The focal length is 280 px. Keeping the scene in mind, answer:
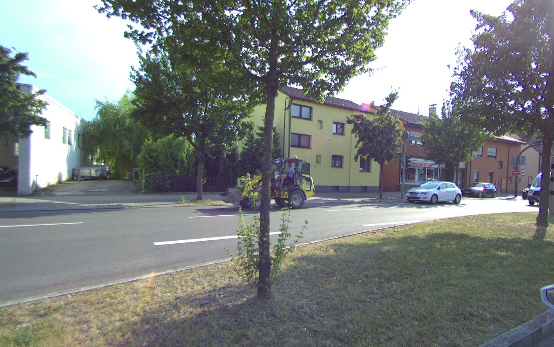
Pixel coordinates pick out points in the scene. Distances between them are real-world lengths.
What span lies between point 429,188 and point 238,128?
12.8 m

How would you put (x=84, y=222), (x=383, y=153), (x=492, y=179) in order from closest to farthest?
(x=84, y=222) → (x=383, y=153) → (x=492, y=179)

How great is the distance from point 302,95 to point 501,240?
6382 millimetres

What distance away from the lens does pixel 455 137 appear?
25010mm

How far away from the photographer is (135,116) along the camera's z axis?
1312 cm

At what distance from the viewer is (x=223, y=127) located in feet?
48.7

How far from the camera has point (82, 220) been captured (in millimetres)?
8259

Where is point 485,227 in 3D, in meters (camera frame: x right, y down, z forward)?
(6.10, 1.46, 8.39)

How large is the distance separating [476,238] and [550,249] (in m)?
1.26

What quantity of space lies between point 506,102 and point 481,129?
1.58 metres

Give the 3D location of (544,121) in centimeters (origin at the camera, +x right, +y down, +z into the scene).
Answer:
(840, -163, 900)

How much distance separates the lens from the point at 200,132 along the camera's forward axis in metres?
14.4

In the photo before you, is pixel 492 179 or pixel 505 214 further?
pixel 492 179

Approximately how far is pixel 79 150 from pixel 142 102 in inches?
563

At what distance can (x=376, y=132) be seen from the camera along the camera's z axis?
19.6 meters

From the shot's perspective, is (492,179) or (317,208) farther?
(492,179)

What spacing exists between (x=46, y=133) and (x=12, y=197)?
503 cm

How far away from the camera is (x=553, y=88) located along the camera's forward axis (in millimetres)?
6922

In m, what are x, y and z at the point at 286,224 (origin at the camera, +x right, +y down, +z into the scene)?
(0.24, 1.41, 8.58)

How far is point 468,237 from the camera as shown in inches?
272

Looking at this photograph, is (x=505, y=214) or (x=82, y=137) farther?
(x=82, y=137)

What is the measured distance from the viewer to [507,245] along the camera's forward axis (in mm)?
6171

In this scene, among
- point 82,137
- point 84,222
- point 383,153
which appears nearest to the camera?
point 84,222
